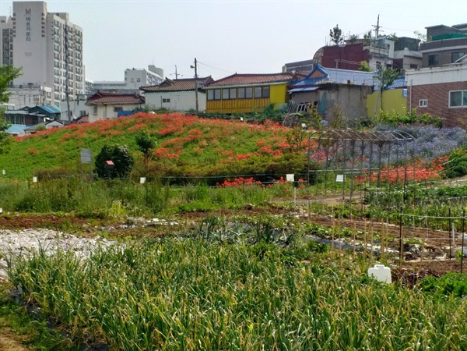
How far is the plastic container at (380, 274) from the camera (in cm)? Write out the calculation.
Endpoints: (367, 273), (391, 273)
Physical span ≈ 25.9 cm
Span in the image = 391 − 367 = 24 px
Focal length ≈ 650 px
Distance = focal length × physical span / span in the image = 650 × 25.9 / 24 = 701.5 cm
